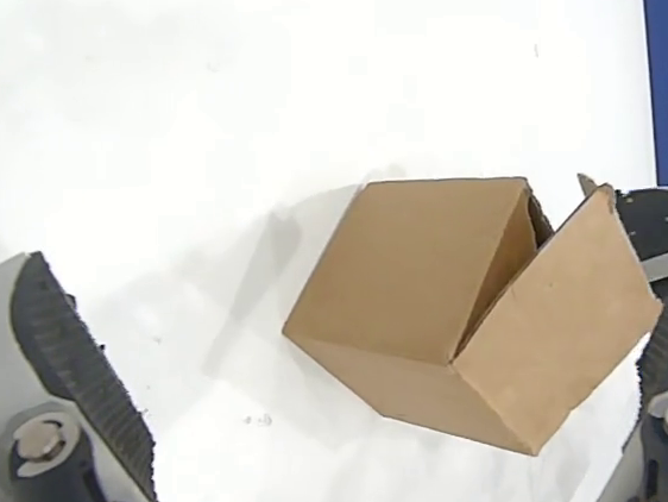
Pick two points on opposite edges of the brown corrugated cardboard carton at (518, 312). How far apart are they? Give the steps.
Physical size ≈ 12.4 cm
Edge pixels: (343, 218), (616, 365)
Size in the image = √((616 - 343)² + (365 - 218)²) = 310 px
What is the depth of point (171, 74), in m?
0.18
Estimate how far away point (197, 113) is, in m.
0.19
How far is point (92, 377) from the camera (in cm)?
8.8
